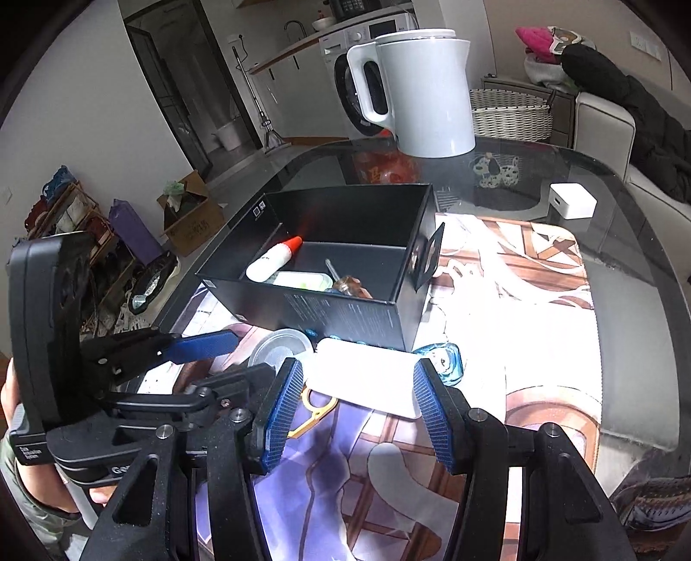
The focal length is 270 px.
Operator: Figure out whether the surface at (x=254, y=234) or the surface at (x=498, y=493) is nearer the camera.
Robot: the surface at (x=498, y=493)
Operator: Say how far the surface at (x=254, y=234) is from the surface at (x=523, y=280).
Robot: 26.0 centimeters
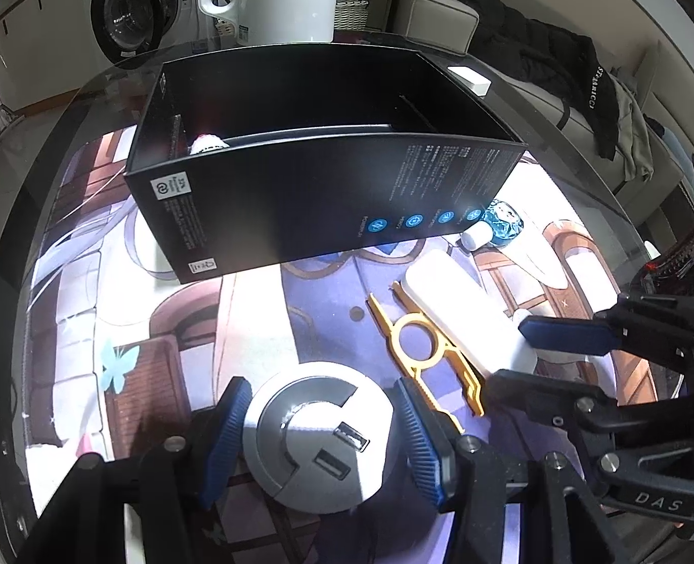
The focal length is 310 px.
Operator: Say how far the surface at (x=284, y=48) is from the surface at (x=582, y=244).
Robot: 27.6 centimeters
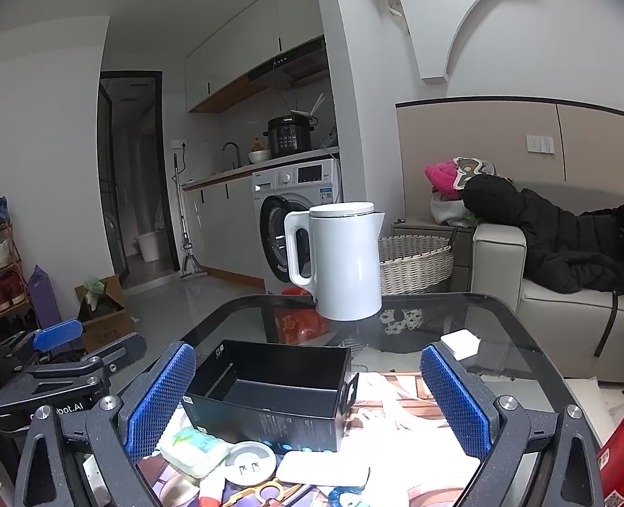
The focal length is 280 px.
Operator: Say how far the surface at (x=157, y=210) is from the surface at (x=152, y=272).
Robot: 106.9 centimeters
